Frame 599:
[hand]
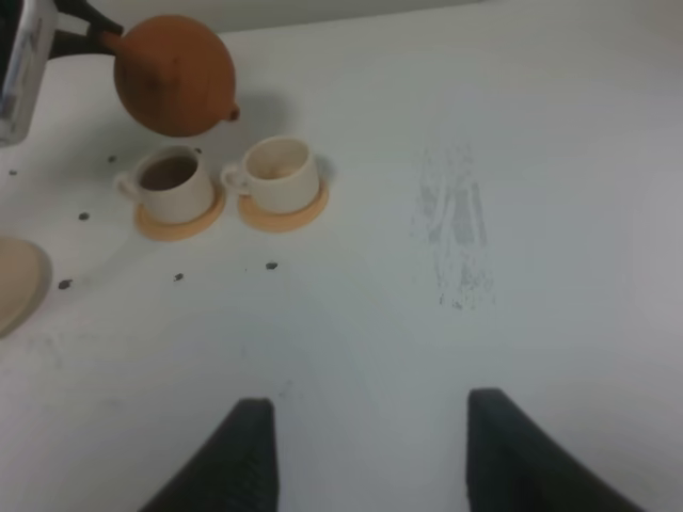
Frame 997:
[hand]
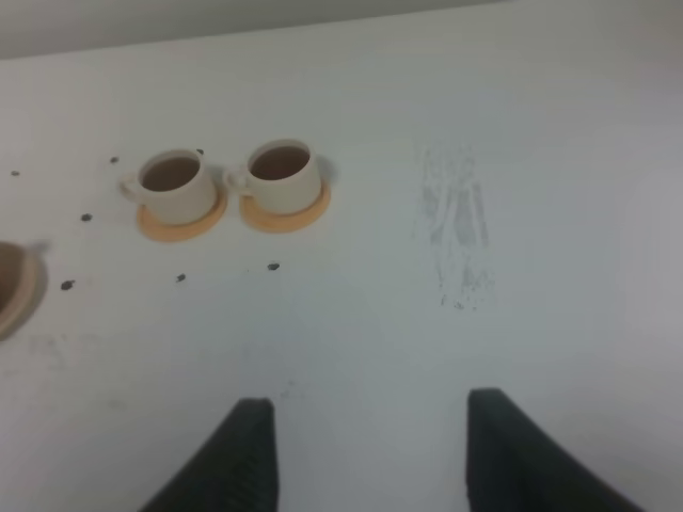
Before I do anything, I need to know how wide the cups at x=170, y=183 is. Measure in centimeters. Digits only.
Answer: 5.6
